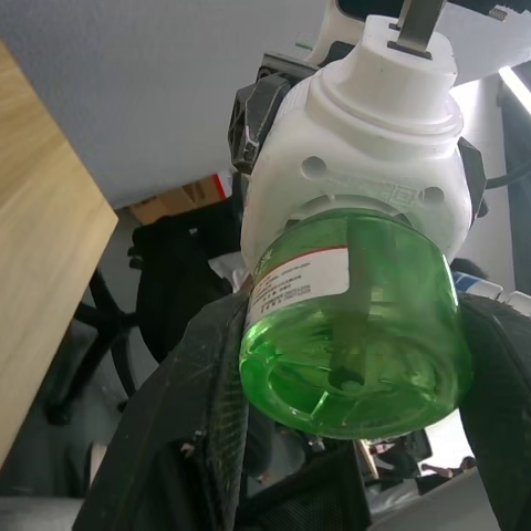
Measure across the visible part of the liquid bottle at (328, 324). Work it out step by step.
Real size: about 3.8 cm
Endpoints: (246, 324), (460, 324)
Apparent size = 460 - 246 = 214 px
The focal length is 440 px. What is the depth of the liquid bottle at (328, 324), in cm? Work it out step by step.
Depth = focal length * real size / apparent size = 440 * 3.8 / 214 = 7.8 cm
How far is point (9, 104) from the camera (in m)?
0.399
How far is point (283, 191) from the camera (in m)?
0.098
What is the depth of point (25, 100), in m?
0.429
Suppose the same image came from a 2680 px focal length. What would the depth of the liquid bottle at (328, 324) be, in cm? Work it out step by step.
Depth = focal length * real size / apparent size = 2680 * 3.8 / 214 = 47.6 cm
